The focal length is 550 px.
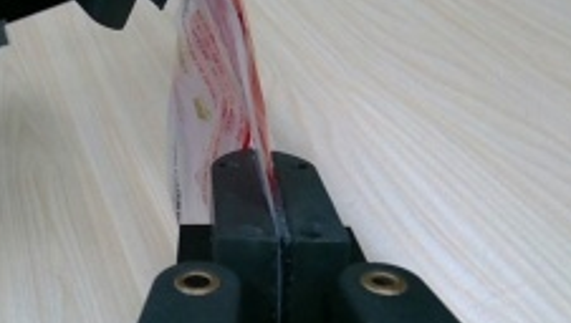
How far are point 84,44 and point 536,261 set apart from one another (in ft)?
1.229

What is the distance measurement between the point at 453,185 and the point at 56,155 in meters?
0.263

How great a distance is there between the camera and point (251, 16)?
467 millimetres

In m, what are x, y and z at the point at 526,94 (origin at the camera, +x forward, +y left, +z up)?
(0.385, -0.157, 0.044)

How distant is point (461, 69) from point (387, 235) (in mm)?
152

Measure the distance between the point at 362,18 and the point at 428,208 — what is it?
18.9cm

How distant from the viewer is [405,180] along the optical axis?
0.343 m

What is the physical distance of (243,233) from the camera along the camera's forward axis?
0.080 meters

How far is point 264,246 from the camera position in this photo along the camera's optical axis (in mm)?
79

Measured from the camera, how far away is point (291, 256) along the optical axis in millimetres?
79

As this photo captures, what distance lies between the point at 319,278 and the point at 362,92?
0.326 meters

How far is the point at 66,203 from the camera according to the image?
0.345 meters

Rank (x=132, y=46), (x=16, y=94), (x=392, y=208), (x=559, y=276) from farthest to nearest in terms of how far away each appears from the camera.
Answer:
1. (x=132, y=46)
2. (x=16, y=94)
3. (x=392, y=208)
4. (x=559, y=276)

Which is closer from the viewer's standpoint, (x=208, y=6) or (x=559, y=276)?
(x=208, y=6)

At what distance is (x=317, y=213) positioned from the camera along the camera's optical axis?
8.7 cm

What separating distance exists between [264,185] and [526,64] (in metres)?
0.361

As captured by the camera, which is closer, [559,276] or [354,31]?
[559,276]

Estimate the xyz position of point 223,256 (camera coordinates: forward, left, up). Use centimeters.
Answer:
(7.9, 0.9, -1.4)

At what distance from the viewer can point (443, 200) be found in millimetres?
332

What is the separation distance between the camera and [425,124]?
1.220 feet

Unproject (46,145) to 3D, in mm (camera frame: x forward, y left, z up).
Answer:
(382, 174, 12)

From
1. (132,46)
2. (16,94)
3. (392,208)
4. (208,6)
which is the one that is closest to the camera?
(208,6)

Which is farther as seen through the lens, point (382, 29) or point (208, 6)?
point (382, 29)
